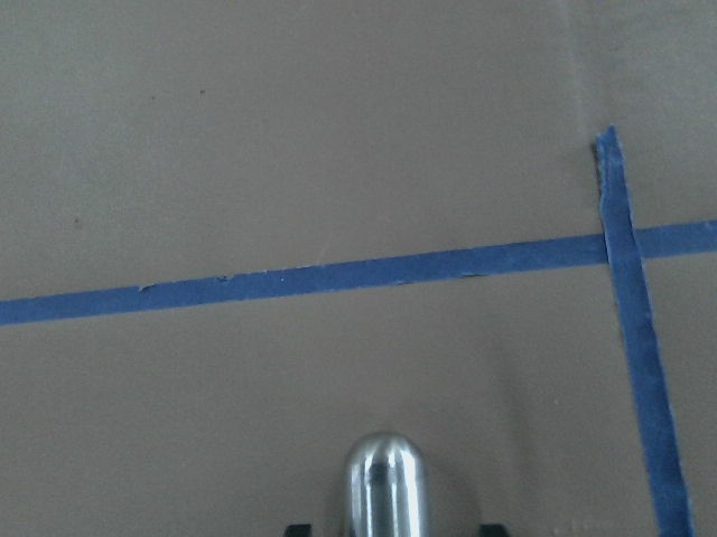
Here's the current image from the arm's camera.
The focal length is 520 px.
[request] Point (202, 295) is how far from the camera (cm)? Leave out the unit.
[reply] 19.2
[request] How much distance separates the camera from point (473, 516) (cm)? Leave out the unit.
[reply] 15.9
[request] the depth at point (383, 437) (cm)? Leave out the unit.
[reply] 16.8
